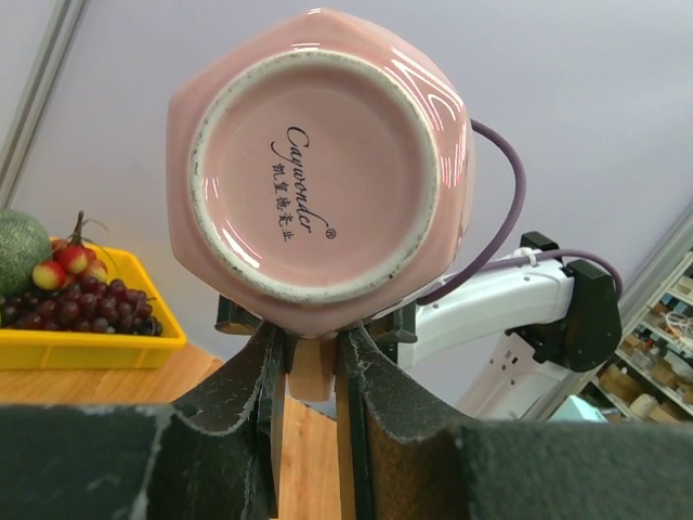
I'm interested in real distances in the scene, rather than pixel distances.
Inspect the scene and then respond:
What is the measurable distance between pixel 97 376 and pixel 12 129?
450 mm

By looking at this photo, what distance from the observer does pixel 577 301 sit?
0.443 m

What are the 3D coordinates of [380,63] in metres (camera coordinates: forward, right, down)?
(0.083, 0.006, -0.035)

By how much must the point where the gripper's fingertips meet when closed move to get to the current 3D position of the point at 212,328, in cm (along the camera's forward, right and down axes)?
(70.2, -23.7, 10.8)

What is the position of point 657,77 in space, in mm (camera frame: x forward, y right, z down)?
(734, 468, -275)

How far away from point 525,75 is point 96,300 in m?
0.693

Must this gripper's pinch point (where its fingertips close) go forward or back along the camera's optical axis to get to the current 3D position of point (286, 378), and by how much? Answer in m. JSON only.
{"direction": "back", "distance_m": 0.018}

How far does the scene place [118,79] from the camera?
0.734 m

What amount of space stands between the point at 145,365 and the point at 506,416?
47.7cm

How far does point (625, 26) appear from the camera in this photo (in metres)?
0.713

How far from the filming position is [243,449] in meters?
0.055

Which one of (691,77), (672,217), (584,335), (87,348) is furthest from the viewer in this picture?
(672,217)

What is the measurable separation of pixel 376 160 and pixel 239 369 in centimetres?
4.9

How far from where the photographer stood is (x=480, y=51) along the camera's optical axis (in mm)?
716

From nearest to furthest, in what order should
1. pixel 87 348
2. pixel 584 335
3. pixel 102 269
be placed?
pixel 584 335 < pixel 87 348 < pixel 102 269

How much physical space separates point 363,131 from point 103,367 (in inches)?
25.02

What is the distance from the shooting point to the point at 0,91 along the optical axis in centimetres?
66.6

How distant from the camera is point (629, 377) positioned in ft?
14.422

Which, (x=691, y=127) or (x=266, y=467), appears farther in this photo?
(x=691, y=127)

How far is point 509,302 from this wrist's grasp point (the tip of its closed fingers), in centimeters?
31.7

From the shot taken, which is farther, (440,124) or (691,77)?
(691,77)

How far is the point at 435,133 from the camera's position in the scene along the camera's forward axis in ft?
0.281

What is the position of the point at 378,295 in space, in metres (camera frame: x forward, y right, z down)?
(0.094, 0.006, 0.007)

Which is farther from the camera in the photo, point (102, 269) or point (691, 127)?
point (691, 127)

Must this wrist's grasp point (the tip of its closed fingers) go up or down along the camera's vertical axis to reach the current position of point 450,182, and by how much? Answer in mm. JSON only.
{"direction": "up", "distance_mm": 33}

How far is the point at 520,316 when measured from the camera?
1.434ft
